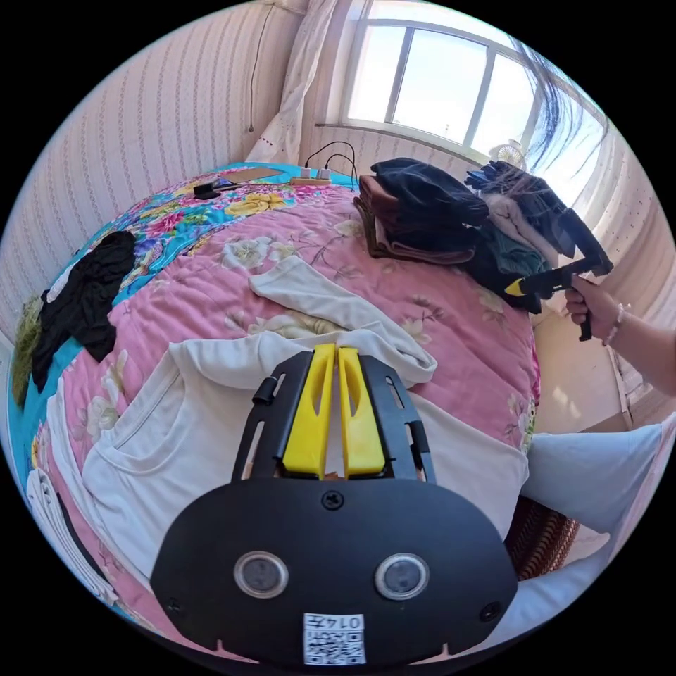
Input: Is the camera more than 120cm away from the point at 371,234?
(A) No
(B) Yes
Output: (A)
